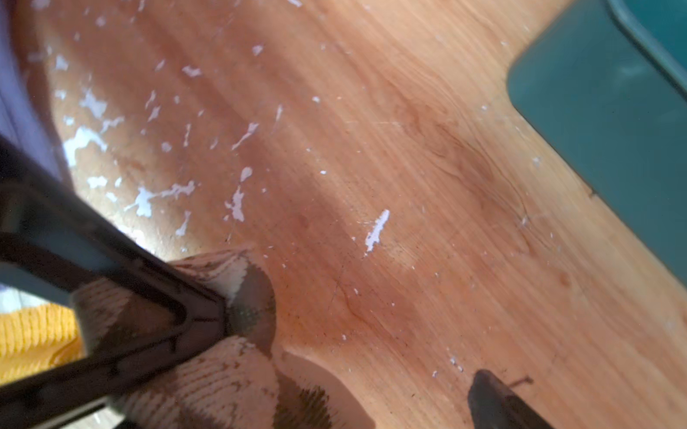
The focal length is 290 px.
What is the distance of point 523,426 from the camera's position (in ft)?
0.23

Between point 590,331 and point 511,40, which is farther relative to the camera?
point 511,40

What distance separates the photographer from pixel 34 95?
0.557 feet

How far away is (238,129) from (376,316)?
5.51 inches

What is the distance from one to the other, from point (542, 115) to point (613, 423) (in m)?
0.20

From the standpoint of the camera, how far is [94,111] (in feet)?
0.57

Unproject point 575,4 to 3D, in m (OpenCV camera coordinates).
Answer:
(0.115, -0.097, 0.151)

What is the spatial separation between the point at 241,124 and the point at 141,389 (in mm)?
147

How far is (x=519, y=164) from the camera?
209 mm

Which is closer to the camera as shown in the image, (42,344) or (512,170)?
(42,344)

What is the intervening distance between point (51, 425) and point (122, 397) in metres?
0.01

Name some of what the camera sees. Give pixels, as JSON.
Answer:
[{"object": "rolled beige argyle sock", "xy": [241, 396]}]

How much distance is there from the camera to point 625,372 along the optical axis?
20.0cm

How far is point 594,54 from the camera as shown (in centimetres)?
15.3

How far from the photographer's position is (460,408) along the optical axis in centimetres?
18.1

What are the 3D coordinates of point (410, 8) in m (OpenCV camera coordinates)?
(0.047, -0.137, 0.213)

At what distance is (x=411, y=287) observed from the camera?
18.7 cm

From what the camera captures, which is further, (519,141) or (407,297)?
(519,141)
